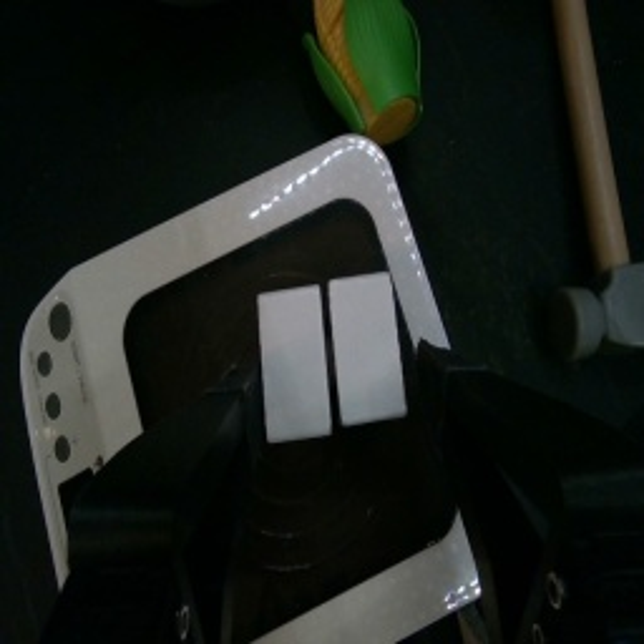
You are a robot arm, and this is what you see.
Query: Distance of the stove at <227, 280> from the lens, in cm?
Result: 16.8 centimeters
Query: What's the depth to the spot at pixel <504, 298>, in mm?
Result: 184 millimeters
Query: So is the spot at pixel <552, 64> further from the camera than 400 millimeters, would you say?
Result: No
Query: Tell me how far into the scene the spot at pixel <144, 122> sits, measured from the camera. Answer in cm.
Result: 20.1 centimeters
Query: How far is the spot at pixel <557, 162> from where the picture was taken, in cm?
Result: 19.3 centimeters
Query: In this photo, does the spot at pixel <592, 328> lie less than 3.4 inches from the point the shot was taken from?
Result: No
